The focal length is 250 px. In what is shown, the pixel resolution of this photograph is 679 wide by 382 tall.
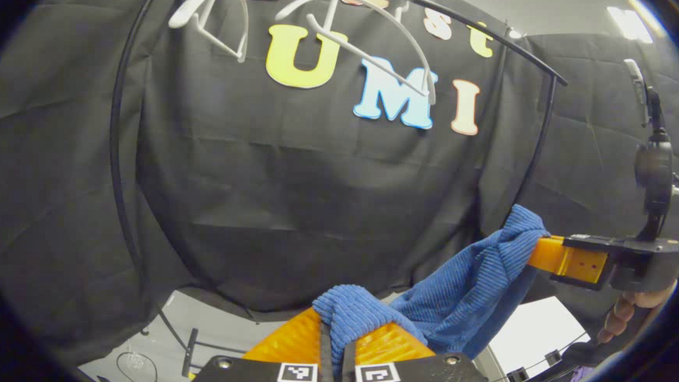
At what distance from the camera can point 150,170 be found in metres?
0.948

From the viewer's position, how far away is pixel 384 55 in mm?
1054

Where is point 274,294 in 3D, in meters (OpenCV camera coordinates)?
(-0.407, 0.750, 1.410)

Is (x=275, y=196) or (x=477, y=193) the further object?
(x=477, y=193)

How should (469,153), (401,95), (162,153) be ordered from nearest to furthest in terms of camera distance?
(162,153) → (401,95) → (469,153)

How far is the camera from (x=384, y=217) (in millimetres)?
1358

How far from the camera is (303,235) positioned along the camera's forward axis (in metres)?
1.278

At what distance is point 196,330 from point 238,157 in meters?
1.214

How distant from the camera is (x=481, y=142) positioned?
1.366 meters

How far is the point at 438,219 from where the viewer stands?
1.521 meters

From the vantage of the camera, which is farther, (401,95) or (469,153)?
(469,153)

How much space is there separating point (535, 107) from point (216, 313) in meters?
2.513

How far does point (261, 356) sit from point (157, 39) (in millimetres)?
1308

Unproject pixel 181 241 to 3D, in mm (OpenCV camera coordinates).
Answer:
(-875, 330, 1155)

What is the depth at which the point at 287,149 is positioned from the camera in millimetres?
1100

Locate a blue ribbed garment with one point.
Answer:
(461, 280)

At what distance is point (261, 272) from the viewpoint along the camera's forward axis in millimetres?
1318

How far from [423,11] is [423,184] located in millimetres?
1138
